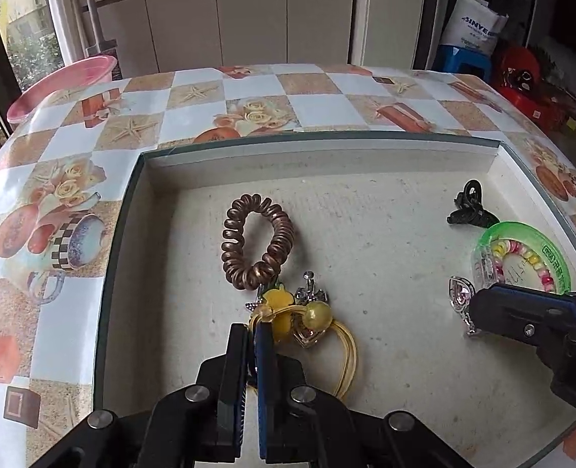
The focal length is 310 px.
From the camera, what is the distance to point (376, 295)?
0.515ft

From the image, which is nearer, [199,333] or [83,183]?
[199,333]

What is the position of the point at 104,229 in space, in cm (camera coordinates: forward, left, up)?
(18.1, 12.1, 0.4)

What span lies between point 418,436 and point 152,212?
0.18 m

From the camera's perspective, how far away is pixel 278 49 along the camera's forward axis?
122.6 centimetres

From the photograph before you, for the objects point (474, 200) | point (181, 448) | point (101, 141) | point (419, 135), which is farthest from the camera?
point (101, 141)

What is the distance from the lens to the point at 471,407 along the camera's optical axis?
0.12m

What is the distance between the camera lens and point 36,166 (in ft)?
0.71

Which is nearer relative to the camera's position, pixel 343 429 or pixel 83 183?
pixel 343 429

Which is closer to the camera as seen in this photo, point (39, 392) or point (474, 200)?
point (39, 392)

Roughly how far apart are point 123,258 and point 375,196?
0.525 ft

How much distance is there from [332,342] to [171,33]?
1.38 meters

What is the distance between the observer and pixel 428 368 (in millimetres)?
131

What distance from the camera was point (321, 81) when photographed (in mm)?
338

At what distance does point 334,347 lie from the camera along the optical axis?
5.41 inches

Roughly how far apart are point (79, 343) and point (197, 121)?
0.22 meters

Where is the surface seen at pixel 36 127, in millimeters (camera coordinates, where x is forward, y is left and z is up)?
(262, 289, 133)

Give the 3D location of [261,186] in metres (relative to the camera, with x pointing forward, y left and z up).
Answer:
(0.207, 0.017, 0.032)

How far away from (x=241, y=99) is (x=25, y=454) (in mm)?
341

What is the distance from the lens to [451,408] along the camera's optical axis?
0.387ft

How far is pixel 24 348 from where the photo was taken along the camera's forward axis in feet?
0.39

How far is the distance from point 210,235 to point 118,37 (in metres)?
1.34

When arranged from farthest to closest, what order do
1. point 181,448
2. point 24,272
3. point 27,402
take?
point 24,272 > point 27,402 > point 181,448
